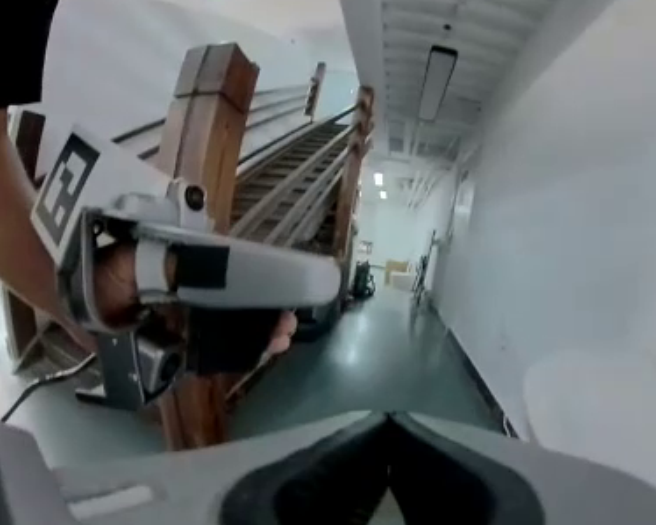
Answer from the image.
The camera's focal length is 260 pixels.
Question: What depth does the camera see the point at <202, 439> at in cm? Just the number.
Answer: 77.7

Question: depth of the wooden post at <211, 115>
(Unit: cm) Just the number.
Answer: 65.0

